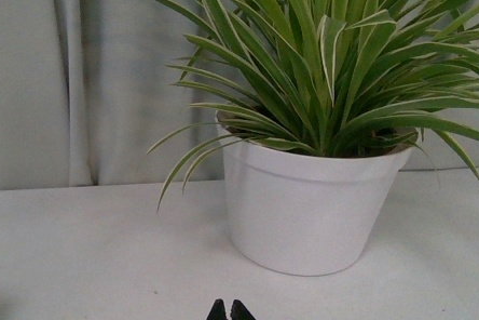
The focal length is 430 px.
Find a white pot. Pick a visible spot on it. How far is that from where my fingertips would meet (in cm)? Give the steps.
Where the fingertips would meet: pixel (215, 309), depth ≈ 10.0 cm
White pot: pixel (311, 207), depth ≈ 34.8 cm
Forward = object depth − fingertip depth = 34.8 − 10.0 = 24.8 cm
Right of the fingertips ≈ 9.7 cm
Down from the fingertips ≈ -2.7 cm
Straight-line distance = √(forward² + right² + down²) = √(24.8² + 9.7² + (-2.7)²) = 26.8 cm
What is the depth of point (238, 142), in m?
0.346
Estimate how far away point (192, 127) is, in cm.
52.0
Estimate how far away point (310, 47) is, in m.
0.307
